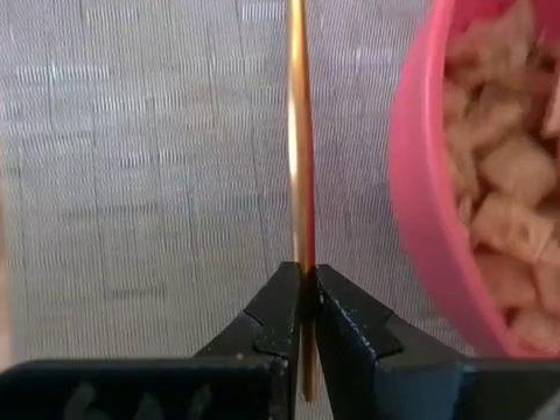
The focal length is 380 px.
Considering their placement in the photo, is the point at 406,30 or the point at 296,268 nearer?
the point at 296,268

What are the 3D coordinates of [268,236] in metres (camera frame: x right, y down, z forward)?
(-0.004, 0.009, 0.133)

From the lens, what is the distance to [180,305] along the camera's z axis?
0.417 feet

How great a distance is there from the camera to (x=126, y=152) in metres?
0.13

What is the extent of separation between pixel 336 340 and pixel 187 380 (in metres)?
0.05

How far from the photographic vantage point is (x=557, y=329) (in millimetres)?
116

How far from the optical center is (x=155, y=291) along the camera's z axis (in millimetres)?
127

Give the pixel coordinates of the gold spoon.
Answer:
[300, 140]

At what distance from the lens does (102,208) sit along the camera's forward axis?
0.415 ft

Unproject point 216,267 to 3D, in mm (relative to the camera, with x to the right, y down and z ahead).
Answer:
(-22, 20, 129)

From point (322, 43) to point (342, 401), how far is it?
0.12 metres

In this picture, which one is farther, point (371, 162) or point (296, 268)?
point (371, 162)

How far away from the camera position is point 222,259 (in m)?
0.13

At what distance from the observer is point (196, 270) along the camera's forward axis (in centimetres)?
12.9

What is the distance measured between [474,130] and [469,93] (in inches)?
0.48

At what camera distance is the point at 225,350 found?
0.196 feet

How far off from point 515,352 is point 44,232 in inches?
5.38

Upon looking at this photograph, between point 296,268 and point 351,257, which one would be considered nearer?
point 296,268
